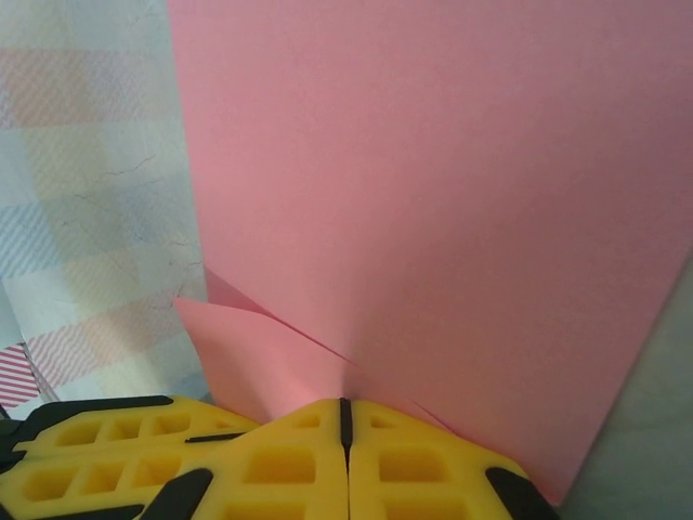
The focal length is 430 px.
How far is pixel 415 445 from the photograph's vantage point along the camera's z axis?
2.75 inches

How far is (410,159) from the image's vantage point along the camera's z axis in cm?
6.4

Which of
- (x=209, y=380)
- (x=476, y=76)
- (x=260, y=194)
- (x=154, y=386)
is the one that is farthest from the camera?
(x=154, y=386)

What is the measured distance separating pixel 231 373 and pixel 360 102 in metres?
0.094

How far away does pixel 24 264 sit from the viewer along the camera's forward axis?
341 millimetres

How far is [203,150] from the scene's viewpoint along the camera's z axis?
0.338ft

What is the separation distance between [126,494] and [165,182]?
81mm

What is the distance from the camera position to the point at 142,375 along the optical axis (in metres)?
0.203

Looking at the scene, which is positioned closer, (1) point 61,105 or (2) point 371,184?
(2) point 371,184

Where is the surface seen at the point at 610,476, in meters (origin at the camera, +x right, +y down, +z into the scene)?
(0.037, 0.030, 0.058)

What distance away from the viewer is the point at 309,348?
0.321 feet

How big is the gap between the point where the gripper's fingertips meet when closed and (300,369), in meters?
0.018

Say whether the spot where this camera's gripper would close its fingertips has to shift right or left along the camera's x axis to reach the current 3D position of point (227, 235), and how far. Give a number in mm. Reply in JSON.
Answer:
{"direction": "left", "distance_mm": 30}

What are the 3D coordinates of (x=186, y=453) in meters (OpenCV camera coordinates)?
(-0.040, 0.050, 0.110)

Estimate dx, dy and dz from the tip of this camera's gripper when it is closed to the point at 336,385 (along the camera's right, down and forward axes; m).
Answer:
(-0.003, -0.007, 0.003)

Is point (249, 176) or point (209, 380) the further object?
point (209, 380)

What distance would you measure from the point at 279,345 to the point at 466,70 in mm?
75

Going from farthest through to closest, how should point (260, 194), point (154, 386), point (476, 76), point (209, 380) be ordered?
point (154, 386), point (209, 380), point (260, 194), point (476, 76)

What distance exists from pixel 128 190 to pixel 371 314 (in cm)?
10.6

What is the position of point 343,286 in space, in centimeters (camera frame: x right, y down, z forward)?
(0.0, 0.5, 8.4)

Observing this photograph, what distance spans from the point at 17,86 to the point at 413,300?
0.220m

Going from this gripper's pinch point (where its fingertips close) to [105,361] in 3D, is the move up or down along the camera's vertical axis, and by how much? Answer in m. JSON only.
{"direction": "down", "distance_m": 0.023}

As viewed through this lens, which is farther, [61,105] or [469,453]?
[61,105]

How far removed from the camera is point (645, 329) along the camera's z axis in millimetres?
50

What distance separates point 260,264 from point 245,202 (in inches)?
0.60

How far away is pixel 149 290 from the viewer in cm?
15.9

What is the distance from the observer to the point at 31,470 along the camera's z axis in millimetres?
104
